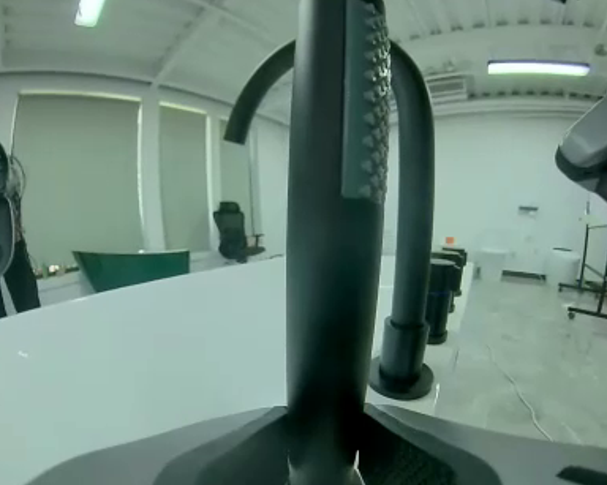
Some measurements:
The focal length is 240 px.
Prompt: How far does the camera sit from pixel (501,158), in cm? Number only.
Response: 293.6

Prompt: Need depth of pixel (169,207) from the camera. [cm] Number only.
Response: 293.7

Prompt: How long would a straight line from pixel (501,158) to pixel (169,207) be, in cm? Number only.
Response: 474.3

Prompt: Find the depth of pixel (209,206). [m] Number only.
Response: 3.387

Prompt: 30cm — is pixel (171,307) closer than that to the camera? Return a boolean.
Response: False

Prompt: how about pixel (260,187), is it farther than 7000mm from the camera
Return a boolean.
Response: False

